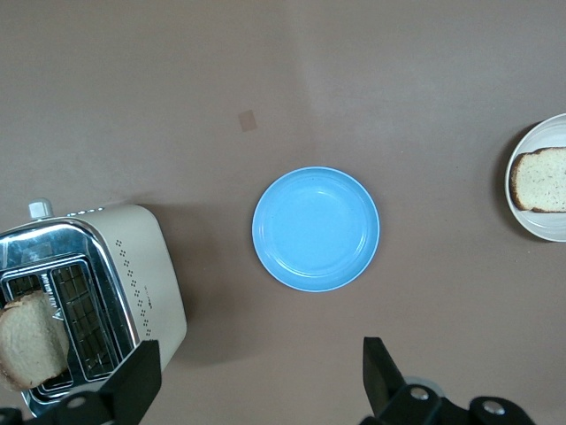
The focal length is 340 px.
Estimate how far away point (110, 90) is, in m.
0.531
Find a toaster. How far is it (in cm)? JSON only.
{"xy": [101, 265], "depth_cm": 38.2}
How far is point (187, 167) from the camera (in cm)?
54.6
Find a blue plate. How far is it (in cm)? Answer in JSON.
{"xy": [315, 226], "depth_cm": 54.8}
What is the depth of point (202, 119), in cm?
53.6
